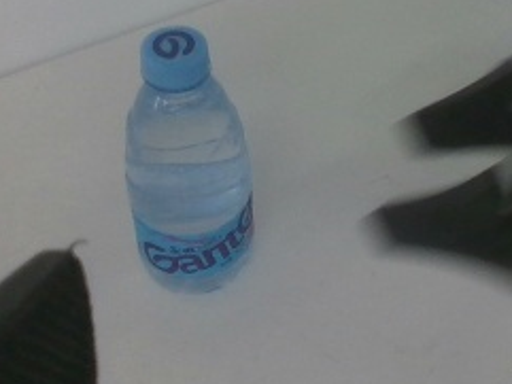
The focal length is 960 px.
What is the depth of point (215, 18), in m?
0.72
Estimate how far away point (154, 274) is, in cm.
53.4
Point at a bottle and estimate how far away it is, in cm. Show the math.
Pixel: (188, 162)
Endpoints: (125, 163), (246, 157)
Size in pixels = √((246 − 125)² + (163 − 157)²) = 121 px
Actual size ≈ 6.2 cm
Depth = focal length × actual size ÷ size in pixels = 960 × 6.2 ÷ 121 = 49.2 cm
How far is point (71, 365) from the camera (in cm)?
10.8
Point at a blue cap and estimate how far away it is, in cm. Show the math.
Pixel: (173, 45)
Endpoints: (141, 58), (209, 58)
Size in pixels = 209 − 141 = 68 px
Actual size ≈ 3.1 cm
Depth = focal length × actual size ÷ size in pixels = 960 × 3.1 ÷ 68 = 43.8 cm
